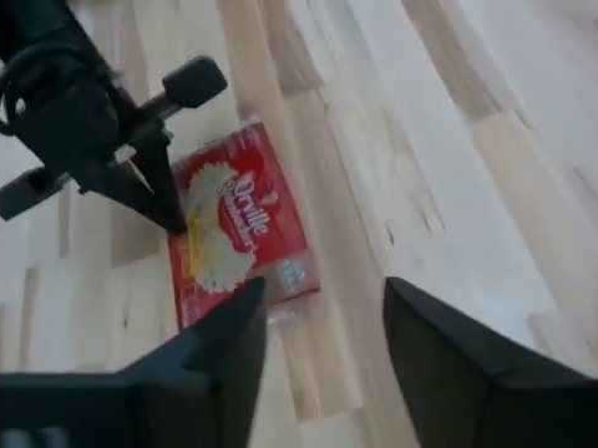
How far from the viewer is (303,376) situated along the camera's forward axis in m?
0.246

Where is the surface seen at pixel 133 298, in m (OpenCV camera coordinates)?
(-0.127, 0.057, 0.306)

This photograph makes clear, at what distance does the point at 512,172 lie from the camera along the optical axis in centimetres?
27.1

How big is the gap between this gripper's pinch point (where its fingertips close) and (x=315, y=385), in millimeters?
155

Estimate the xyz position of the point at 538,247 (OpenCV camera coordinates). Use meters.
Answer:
(0.145, 0.014, 0.246)

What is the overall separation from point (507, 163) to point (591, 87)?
0.083 metres

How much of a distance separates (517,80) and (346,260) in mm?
187

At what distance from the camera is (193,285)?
0.294 meters

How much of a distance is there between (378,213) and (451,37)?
0.170 m

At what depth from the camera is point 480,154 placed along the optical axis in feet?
0.927

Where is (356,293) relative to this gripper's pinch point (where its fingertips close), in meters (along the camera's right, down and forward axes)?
(0.030, 0.026, 0.152)

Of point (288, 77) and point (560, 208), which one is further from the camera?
point (288, 77)

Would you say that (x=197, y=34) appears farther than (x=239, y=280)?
Yes

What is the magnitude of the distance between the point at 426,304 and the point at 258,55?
14.00 inches

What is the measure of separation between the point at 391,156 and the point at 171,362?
26.4 centimetres

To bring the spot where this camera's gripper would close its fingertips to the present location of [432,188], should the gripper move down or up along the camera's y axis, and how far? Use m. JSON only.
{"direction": "up", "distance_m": 0.043}

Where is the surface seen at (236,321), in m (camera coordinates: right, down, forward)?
(-0.012, 0.019, 0.077)

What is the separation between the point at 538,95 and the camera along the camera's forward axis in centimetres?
29.1

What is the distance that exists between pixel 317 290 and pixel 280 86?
0.636 ft

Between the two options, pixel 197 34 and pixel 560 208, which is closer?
pixel 560 208

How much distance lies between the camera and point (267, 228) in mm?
299

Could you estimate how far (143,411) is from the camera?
3.8cm

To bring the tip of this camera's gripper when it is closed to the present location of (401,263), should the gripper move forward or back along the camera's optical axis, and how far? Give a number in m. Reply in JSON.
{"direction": "forward", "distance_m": 0.153}

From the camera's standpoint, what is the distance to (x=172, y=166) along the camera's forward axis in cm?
35.1

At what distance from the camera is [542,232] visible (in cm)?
25.0
